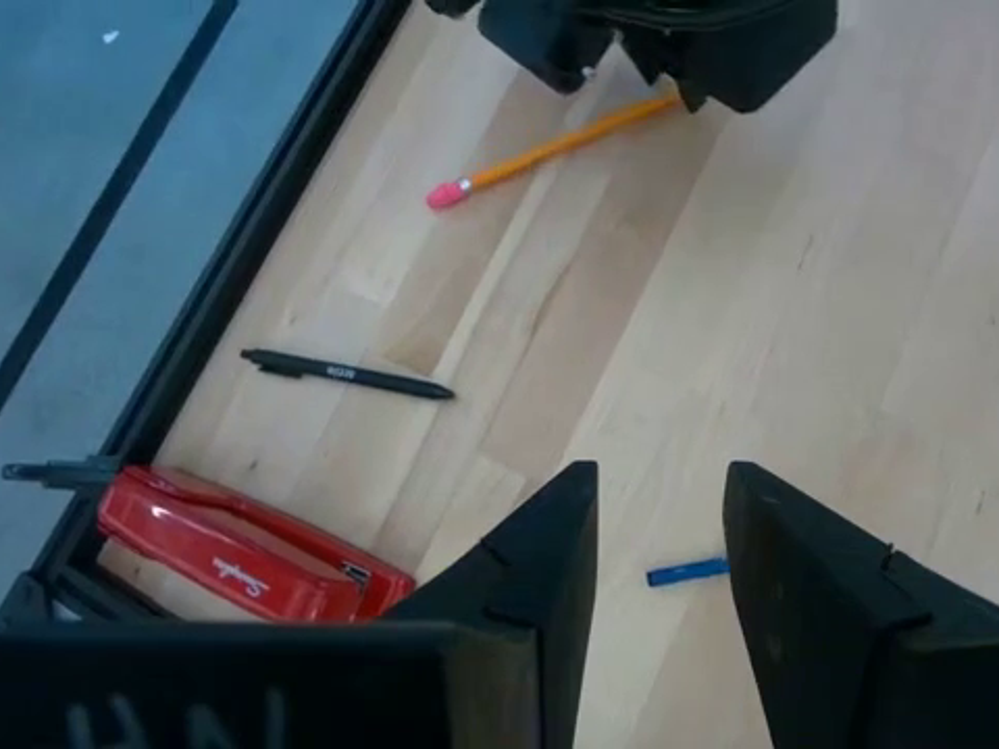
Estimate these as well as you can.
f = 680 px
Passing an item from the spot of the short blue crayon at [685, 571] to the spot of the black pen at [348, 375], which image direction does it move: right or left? left
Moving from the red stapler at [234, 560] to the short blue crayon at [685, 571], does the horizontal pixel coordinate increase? yes
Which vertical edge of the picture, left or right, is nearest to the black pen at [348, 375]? left
